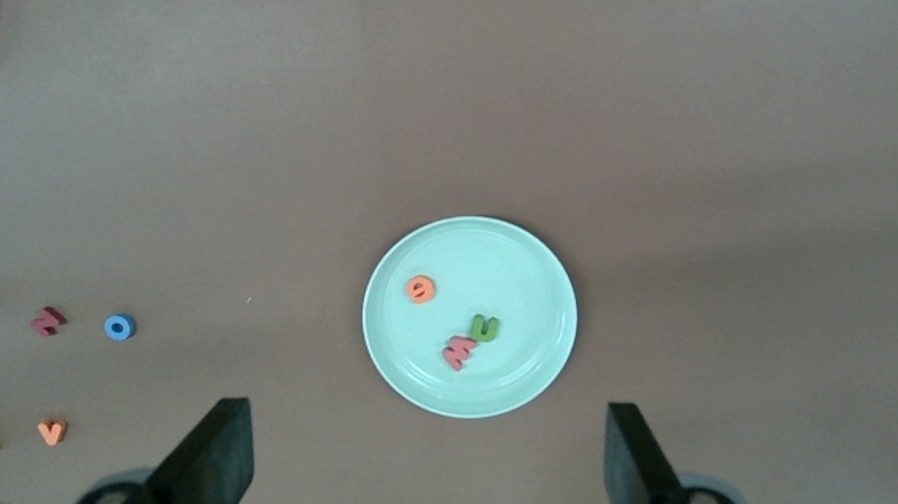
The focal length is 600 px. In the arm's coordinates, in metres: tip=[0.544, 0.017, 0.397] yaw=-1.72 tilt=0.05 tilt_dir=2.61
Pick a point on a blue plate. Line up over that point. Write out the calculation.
Blue plate: at (489, 268)
Going straight down, the gripper lands at: (465, 191)
Offset right in the picture ≈ 0.021 m
Offset up in the picture ≈ -0.073 m
Picture right, in the arm's axes = (cos(yaw), sin(yaw)) = (cos(-1.72), sin(-1.72)) = (-0.149, -0.989)
Picture up, in the arm's axes = (-sin(yaw), cos(yaw)) = (0.989, -0.149)
Move = offset right · picture right + offset up · picture up = 0.021 · (-0.149, -0.989) + (-0.073) · (0.989, -0.149) = (-0.075, -0.010) m
Goal = tip + move = (0.544, 0.017) + (-0.075, -0.010) = (0.469, 0.007) m
Distance to move = √((-0.075)² + (-0.010)²) = 0.076 m
Lined up before the move (within 0.02 m)? 0.076 ≥ 0.02, so no
